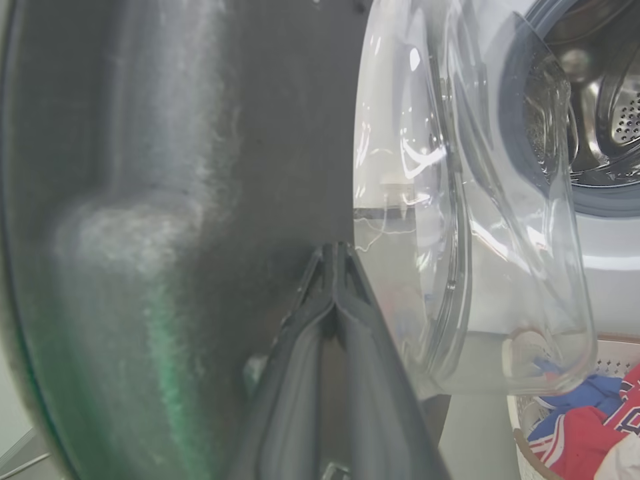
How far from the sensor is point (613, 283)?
45.9 centimetres

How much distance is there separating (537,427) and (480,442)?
103 millimetres

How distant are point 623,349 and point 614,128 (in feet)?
1.69

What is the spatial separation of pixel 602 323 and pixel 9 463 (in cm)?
129.8

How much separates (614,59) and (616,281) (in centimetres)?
49.2

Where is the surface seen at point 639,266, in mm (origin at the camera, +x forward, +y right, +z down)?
(432, 472, 40)

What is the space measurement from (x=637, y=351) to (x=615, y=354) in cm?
3.0

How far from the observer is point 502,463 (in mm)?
480

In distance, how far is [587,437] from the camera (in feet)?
1.24

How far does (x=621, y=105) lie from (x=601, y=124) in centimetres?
5.3

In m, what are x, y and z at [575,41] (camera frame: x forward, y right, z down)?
(0.604, 0.531, -0.416)

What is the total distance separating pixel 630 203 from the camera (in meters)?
0.41

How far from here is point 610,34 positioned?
1.884 ft

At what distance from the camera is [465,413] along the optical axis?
1.854 feet

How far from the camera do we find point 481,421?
54.4 cm

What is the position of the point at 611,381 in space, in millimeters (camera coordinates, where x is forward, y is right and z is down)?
(448, 440, 217)

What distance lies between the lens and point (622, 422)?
0.38 metres

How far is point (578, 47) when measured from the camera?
609mm

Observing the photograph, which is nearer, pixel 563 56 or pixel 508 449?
pixel 508 449
